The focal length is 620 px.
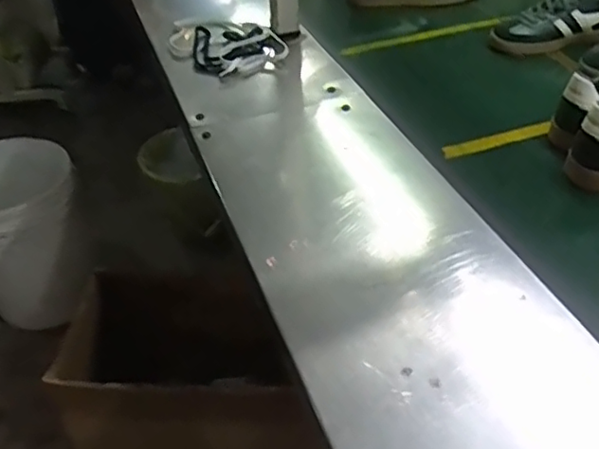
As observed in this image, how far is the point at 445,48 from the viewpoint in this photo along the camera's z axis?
116.1 centimetres

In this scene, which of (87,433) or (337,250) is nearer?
(337,250)

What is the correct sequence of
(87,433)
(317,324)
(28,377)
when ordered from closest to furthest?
(317,324), (87,433), (28,377)

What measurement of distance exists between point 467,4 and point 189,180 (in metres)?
0.79

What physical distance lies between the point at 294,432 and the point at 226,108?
0.52 m

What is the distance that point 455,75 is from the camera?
1175 millimetres

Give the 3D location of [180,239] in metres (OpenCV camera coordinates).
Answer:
(-0.320, 0.040, 1.694)

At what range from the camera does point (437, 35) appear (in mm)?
1154

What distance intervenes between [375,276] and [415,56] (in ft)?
2.15

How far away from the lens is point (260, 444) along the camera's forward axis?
986 mm

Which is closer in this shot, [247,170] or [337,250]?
[337,250]

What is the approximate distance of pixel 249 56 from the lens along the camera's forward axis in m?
1.03

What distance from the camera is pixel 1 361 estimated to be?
1.38m

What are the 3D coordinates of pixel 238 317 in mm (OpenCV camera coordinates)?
(-132, 202, 1353)

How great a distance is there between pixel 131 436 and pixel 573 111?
0.82m

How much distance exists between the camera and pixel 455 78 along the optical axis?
46.29 inches

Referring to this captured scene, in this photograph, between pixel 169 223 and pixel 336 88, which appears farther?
pixel 169 223

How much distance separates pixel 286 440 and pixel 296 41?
2.151ft

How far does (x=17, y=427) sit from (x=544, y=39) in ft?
4.15

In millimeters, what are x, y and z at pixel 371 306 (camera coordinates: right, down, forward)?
(72, 82, 623)

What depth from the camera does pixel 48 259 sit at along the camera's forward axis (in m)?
1.42

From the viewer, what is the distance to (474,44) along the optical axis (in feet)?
3.77

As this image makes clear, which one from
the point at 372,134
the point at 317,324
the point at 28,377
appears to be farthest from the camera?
the point at 28,377
